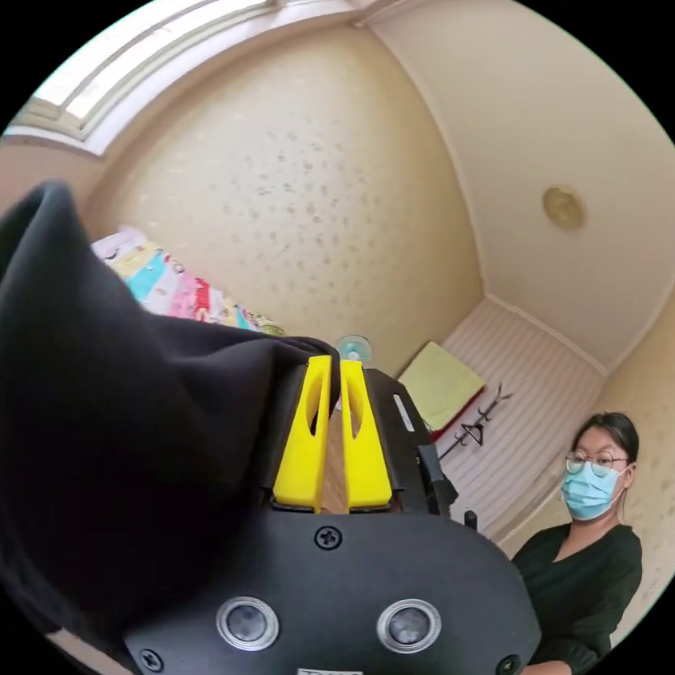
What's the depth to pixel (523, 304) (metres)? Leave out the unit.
2.83
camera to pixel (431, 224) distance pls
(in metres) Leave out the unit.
2.27
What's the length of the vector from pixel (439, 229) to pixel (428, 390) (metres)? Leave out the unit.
2.09
